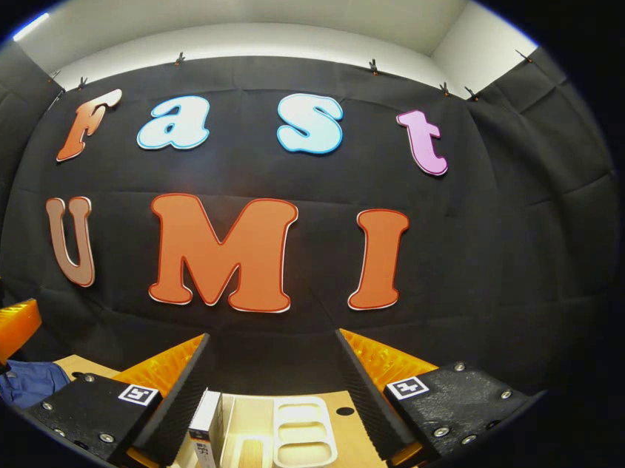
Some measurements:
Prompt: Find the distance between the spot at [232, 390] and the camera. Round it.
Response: 22 inches

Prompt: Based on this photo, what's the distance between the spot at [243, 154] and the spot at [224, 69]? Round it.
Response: 18 inches

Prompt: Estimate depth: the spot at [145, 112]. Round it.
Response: 21 inches

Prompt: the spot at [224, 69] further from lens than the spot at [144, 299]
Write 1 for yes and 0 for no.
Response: 1

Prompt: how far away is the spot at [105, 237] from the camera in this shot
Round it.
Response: 19 inches

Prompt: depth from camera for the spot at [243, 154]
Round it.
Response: 23 inches

